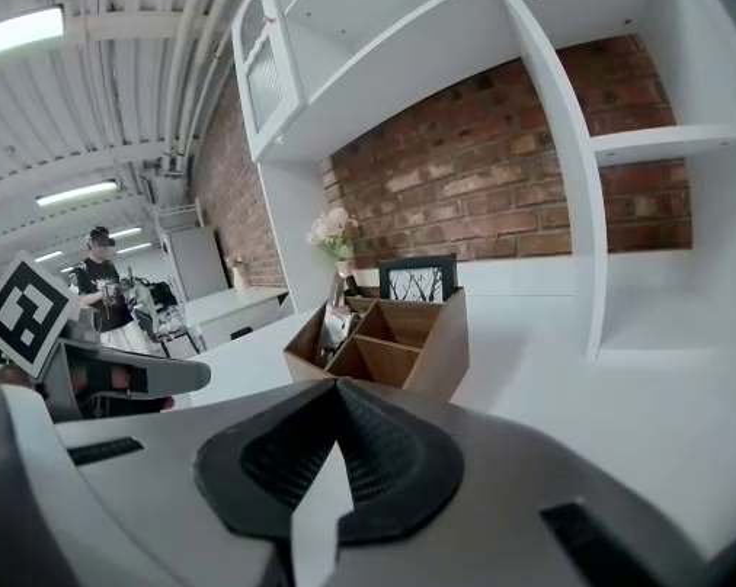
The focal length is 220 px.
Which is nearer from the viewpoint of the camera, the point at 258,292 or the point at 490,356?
the point at 490,356

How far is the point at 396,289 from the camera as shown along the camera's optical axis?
12.34 inches

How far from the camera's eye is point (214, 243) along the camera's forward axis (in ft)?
7.160

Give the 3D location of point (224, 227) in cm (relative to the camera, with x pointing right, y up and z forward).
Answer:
(-146.8, 66.8, 190.2)

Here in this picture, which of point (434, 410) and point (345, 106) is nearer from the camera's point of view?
point (434, 410)

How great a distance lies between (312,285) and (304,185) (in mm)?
354

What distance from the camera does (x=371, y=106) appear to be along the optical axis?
0.425 metres

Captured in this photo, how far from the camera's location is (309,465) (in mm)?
84

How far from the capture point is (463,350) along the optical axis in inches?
10.44

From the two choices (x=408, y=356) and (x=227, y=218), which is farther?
(x=227, y=218)

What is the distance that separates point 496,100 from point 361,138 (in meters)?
0.438

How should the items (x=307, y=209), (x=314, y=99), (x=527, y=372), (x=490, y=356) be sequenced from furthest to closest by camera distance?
1. (x=307, y=209)
2. (x=314, y=99)
3. (x=490, y=356)
4. (x=527, y=372)

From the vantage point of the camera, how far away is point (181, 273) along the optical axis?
6.310 ft

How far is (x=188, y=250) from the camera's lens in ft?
6.447

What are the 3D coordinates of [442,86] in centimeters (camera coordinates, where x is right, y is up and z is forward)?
(19.3, 47.0, 37.7)

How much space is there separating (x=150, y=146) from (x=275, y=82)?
3267 mm

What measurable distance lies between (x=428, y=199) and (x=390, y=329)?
46.5 cm

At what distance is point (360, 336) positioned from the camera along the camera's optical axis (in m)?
0.254

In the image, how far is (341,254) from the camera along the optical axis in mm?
683

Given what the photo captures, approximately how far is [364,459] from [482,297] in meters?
0.505

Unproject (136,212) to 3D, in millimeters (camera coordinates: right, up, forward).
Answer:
(-4406, 1459, 2653)

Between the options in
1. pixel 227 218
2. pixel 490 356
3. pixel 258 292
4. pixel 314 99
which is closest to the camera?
pixel 490 356

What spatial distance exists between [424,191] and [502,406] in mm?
565
